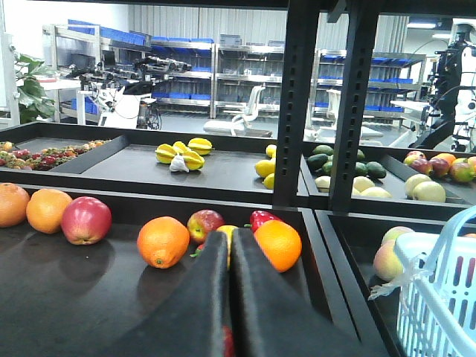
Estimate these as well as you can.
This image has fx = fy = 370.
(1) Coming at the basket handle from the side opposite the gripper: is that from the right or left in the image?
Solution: right
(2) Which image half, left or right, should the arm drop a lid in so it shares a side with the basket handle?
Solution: right
